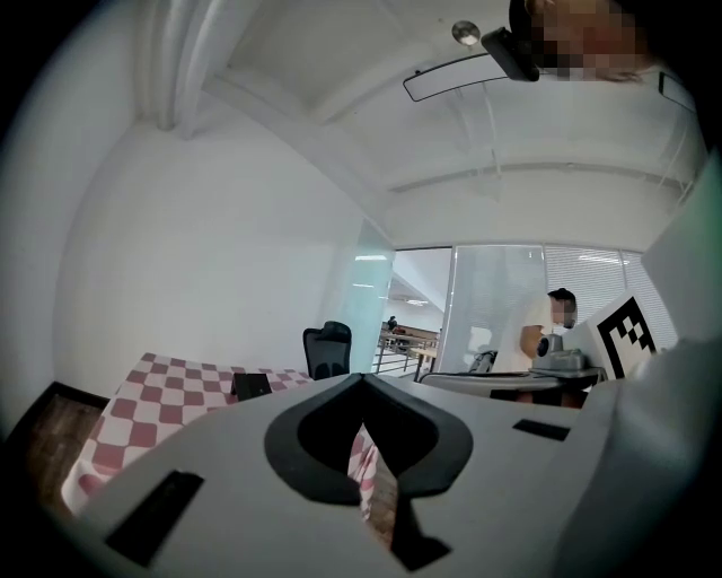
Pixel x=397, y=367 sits 377 cm from the camera.
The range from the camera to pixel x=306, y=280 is 159 cm.
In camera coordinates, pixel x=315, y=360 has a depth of 126 cm.
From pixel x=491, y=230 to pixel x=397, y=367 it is 333 cm.
